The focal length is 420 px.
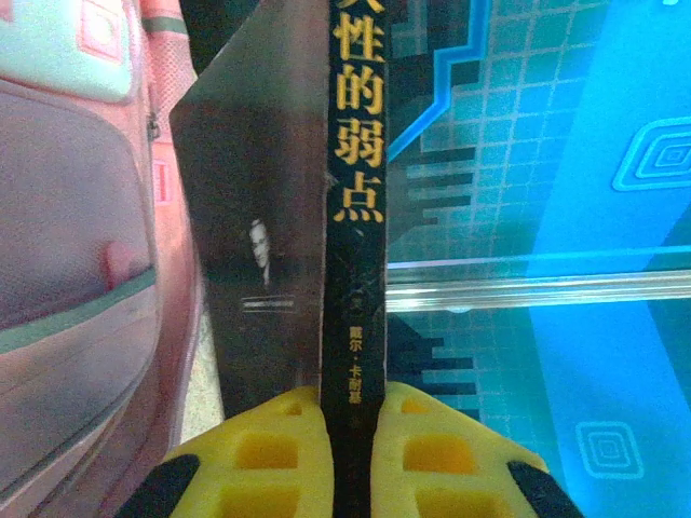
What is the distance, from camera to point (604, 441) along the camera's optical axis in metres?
0.610

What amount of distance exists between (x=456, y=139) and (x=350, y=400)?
48.3 cm

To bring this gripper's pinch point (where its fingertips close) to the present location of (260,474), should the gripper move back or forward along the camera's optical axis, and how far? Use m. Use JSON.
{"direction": "back", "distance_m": 0.034}

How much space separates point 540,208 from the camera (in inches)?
23.82

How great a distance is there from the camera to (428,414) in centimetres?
7.6

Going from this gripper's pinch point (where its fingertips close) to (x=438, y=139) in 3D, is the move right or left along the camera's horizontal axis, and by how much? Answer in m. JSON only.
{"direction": "right", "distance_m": 0.113}

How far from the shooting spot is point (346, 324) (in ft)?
0.265

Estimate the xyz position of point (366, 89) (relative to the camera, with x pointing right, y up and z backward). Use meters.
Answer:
(0.004, 0.033, -0.081)

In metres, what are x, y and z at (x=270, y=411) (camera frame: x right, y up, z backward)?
(-0.014, -0.028, -0.077)

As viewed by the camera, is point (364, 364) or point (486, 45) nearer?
point (364, 364)

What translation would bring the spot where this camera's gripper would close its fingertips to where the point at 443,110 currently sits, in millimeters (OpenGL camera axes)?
(110, 203, -384)

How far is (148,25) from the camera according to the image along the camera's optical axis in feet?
0.919

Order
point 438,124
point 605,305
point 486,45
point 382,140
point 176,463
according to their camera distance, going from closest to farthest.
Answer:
point 176,463, point 382,140, point 486,45, point 438,124, point 605,305

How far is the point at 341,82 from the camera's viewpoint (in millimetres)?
81

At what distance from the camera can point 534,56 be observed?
0.420 metres

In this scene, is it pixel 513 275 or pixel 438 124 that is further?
pixel 513 275

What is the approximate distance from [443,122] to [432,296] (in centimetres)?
36.4

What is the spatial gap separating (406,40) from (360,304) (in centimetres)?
40.3

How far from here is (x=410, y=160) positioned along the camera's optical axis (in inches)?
21.33

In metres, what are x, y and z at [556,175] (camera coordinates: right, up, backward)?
(0.278, 0.109, -0.549)

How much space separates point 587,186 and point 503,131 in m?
0.162

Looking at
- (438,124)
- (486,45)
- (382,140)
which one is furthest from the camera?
(438,124)

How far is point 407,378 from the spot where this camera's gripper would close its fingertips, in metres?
0.654

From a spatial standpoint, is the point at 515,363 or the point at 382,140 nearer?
the point at 382,140

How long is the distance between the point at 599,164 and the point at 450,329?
0.358 metres

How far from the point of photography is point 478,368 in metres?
0.705
